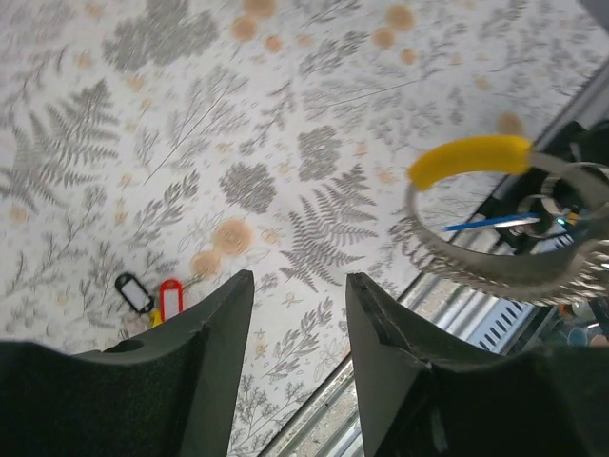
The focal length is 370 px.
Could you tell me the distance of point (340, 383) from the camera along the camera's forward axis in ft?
1.317

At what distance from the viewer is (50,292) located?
0.363 m

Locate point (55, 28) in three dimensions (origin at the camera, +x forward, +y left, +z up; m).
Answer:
(0.400, 0.275, 0.224)

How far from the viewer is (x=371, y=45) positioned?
1.533ft

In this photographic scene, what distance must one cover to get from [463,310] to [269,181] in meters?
0.275

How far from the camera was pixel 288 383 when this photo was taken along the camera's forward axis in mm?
392

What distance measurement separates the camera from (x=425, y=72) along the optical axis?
18.73 inches

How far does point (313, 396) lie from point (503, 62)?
0.497m

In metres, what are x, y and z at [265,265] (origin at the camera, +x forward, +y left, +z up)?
(0.405, 0.045, -0.035)

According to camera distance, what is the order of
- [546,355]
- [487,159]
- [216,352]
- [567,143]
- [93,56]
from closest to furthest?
[546,355] → [216,352] → [487,159] → [93,56] → [567,143]

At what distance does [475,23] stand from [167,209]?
47.4cm

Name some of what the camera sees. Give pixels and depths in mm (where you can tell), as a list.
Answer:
- blue key (483, 225): 453 mm
- yellow key (156, 318)
- keyring (495, 262)

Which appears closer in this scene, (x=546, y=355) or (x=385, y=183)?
(x=546, y=355)

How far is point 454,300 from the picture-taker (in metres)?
0.439

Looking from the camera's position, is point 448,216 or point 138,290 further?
point 448,216

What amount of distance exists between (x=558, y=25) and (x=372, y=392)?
0.647m

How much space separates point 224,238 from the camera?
0.401 m

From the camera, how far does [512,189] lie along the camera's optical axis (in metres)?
0.465
